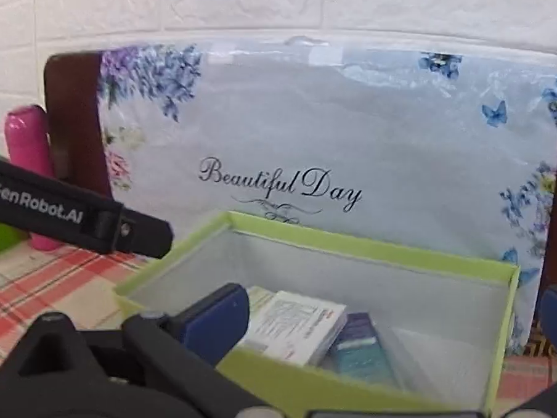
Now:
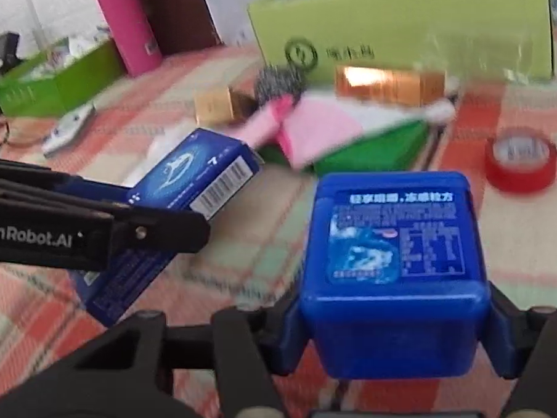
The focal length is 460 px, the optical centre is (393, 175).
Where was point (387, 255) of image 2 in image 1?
out of view
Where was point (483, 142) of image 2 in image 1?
out of view
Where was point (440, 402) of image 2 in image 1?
out of view
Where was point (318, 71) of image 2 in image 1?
hidden
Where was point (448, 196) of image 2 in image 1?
out of view
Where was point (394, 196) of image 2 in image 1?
out of view
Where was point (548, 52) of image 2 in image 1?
out of view
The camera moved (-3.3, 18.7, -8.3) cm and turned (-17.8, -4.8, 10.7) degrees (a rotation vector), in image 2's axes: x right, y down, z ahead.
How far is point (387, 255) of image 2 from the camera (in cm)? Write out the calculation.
In image 1: out of view, so can't triangulate
Depth ≈ 11.8 cm
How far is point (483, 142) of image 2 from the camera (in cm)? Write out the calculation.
In image 1: out of view, so can't triangulate
Depth ≈ 32.3 cm
